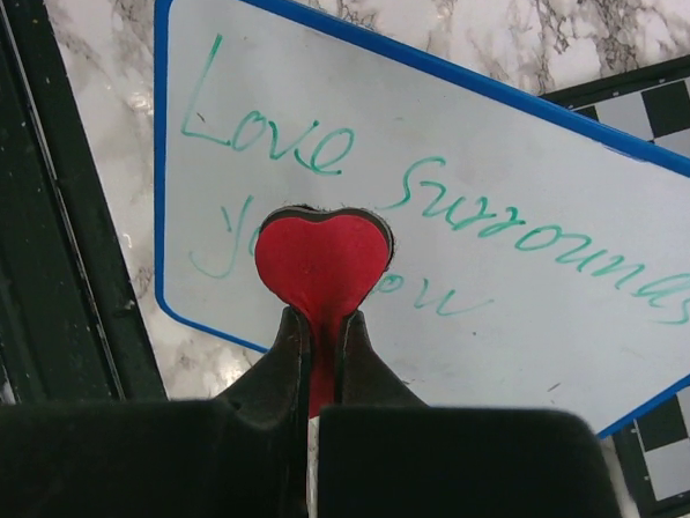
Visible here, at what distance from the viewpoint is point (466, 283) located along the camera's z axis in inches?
8.93

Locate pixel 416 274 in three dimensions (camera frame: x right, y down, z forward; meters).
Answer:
(0.036, 0.008, 0.230)

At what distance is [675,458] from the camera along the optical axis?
1.046ft

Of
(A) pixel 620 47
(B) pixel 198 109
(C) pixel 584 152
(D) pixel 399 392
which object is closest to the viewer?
(D) pixel 399 392

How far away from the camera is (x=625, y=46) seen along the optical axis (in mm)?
341

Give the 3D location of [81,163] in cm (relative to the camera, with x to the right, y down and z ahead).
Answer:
(-18.7, -6.7, 32.1)

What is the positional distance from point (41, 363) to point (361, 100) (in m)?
0.292

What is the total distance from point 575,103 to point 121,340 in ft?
1.195

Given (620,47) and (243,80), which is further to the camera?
(620,47)

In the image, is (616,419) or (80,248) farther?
(80,248)

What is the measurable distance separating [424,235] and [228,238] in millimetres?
104

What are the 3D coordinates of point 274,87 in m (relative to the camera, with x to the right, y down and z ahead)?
(-0.028, -0.069, 0.182)

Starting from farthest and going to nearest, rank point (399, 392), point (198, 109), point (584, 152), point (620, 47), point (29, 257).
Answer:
point (620, 47)
point (29, 257)
point (198, 109)
point (584, 152)
point (399, 392)

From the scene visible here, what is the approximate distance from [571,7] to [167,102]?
312 mm

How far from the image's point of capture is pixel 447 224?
206 millimetres

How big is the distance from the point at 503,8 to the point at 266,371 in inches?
13.69

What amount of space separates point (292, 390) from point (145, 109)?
0.985 feet

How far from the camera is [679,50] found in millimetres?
344

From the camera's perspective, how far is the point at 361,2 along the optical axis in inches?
12.99

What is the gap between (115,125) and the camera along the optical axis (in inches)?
12.58

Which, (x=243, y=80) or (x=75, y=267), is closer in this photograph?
(x=243, y=80)

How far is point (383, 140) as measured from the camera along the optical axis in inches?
7.34

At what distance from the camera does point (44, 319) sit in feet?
1.037
